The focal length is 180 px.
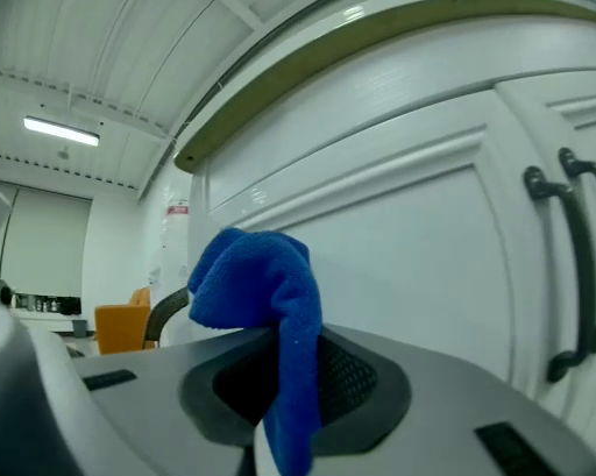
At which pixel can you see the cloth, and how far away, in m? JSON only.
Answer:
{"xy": [260, 283], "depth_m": 0.095}

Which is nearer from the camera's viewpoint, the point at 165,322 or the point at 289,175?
the point at 289,175

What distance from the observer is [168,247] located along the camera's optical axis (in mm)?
913

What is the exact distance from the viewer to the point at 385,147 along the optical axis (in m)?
0.099

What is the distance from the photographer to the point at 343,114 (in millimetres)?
117

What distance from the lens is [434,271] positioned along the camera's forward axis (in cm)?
8.2

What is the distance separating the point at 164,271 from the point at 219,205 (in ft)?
2.943

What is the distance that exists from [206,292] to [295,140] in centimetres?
13.6

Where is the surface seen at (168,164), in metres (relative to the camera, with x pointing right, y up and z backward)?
(-2.093, 1.182, -2.337)

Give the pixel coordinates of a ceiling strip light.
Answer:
[62,129]

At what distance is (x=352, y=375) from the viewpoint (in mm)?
63

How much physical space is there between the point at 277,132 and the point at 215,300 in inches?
6.02

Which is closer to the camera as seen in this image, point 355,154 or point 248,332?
point 248,332

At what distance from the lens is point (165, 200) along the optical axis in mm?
1011

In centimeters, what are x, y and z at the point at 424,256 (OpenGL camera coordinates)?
(7.1, -1.1, -8.6)

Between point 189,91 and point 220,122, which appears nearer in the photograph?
point 220,122

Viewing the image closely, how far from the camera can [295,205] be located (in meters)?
0.131

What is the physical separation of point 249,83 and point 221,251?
0.557ft

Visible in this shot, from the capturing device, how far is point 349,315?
0.104 m
